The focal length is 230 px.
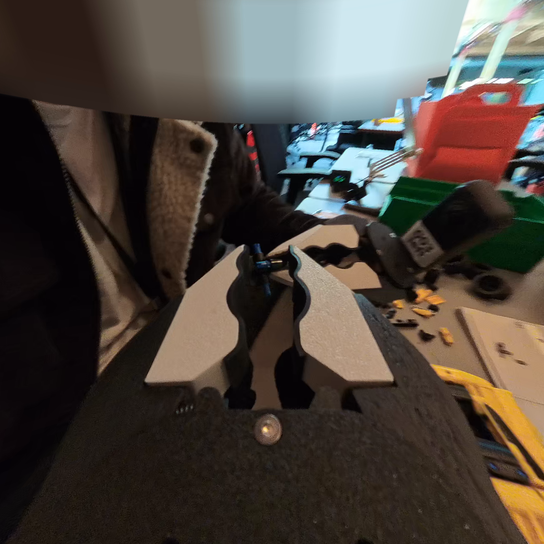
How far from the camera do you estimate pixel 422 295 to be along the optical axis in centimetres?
36.6

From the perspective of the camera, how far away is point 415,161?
0.906 m

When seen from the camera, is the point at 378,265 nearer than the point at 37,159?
No

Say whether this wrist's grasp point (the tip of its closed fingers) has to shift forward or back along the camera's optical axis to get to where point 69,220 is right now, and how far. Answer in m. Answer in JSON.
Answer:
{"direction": "forward", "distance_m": 0.026}

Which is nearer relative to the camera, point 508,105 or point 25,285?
point 25,285

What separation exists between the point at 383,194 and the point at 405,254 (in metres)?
0.665

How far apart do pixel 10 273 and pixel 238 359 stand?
7.22 inches

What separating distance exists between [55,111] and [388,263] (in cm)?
29.2

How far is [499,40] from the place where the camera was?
13.911 ft

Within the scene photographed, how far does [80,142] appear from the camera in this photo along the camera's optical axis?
198mm

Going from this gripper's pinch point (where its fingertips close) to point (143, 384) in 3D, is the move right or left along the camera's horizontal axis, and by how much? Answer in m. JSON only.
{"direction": "left", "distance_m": 0.034}

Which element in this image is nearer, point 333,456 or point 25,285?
point 333,456

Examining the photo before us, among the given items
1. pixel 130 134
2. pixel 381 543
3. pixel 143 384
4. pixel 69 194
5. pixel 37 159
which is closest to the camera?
pixel 381 543

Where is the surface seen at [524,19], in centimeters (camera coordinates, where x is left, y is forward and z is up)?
(-446.7, 404.1, 447.7)

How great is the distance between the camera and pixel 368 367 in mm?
67

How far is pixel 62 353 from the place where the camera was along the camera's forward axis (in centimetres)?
19.6

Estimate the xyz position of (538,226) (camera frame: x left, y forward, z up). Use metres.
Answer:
(-0.447, 0.383, 0.076)

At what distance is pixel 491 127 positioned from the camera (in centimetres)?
74.3

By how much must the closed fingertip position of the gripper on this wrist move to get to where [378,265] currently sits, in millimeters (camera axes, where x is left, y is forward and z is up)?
(-100, 60, -9)

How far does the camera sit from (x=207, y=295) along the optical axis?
0.307ft

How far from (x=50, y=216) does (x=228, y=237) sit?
0.289 m

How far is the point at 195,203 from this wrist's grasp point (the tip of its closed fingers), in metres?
0.135

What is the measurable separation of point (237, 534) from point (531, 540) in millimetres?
191

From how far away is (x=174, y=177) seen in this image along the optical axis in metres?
0.232

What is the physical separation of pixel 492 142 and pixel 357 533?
1133 millimetres

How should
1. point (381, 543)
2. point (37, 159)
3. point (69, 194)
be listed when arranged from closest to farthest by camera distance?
point (381, 543)
point (37, 159)
point (69, 194)

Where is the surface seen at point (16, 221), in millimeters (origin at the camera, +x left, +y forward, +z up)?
(176, 156, 35)
